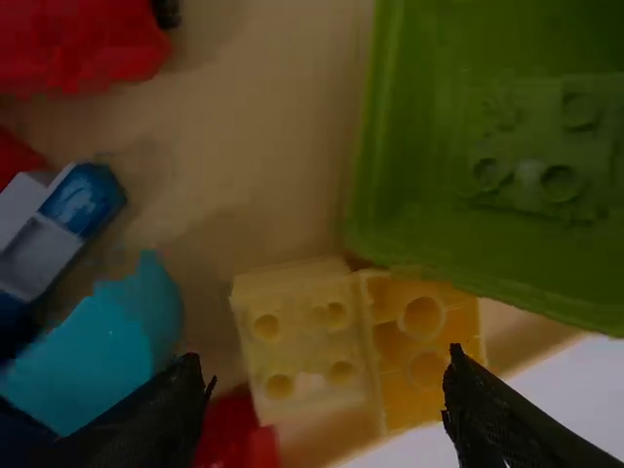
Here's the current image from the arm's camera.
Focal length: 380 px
i need the depth for pixel (362,143)
Use cm.
9.7 cm
Determine whether pixel (87,83) or pixel (353,421) is closer to the camera.
pixel (87,83)
depth of pixel (275,377)
Use cm.
10.3 cm
How far away from the viewer does pixel (272,106) sit in cm?
10.4 cm
depth of pixel (194,441)
Use cm.
8.8 cm
Next, the distance between pixel (353,421) and pixel (87,83). Use cm.
12.2 cm
How far is pixel (244,370) from me, looking through this camera in cm?
12.0 cm
